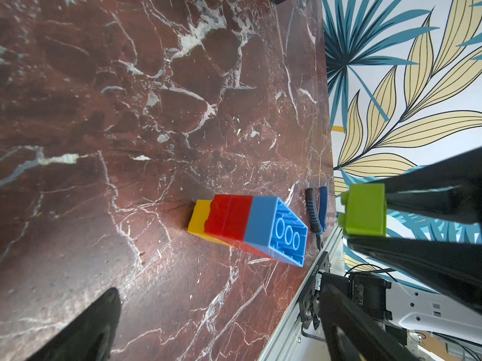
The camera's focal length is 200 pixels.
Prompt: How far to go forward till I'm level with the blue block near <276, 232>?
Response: 4.4 cm more.

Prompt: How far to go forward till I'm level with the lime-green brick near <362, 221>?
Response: 4.0 cm more.

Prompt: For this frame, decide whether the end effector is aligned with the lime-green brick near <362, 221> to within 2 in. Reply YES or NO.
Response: NO

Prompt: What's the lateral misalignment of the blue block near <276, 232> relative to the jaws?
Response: It comes to 3.7 cm to the right.

